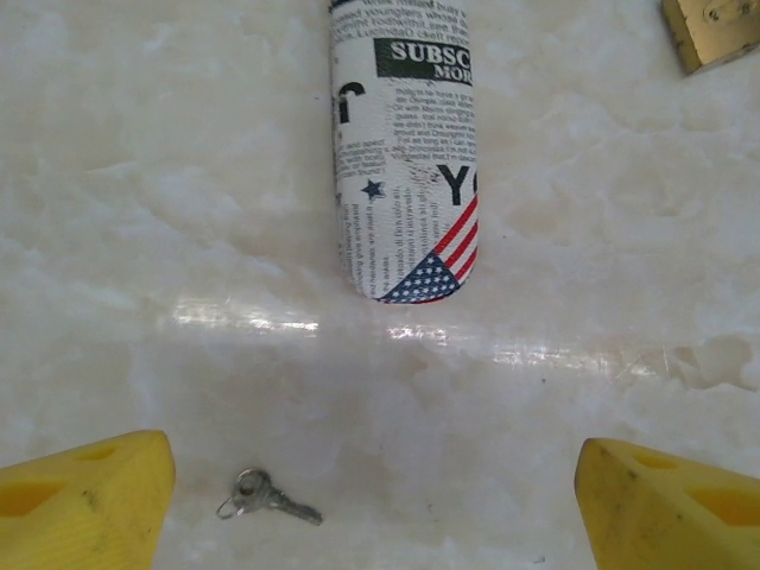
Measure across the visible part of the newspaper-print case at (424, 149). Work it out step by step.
Actual size ≈ 6.0 cm
Edges: (332, 153), (476, 147)
Apparent size = √((476 − 332)² + (153 − 147)²) = 144 px
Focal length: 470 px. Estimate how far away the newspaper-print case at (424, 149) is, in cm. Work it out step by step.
Depth = focal length × actual size / apparent size = 470 × 6.0 / 144 = 19.6 cm
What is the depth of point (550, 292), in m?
0.222
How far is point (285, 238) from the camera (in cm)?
21.5
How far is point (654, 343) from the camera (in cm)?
22.4
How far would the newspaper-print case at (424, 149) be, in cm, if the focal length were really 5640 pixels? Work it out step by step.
Depth = focal length × actual size / apparent size = 5640 × 6.0 / 144 = 235.0 cm
